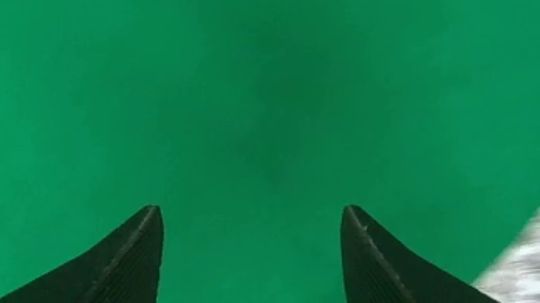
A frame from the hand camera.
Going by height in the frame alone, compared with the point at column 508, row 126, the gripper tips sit lower.
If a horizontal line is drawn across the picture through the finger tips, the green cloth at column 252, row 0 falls above it.
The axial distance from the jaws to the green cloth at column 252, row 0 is 9 centimetres.
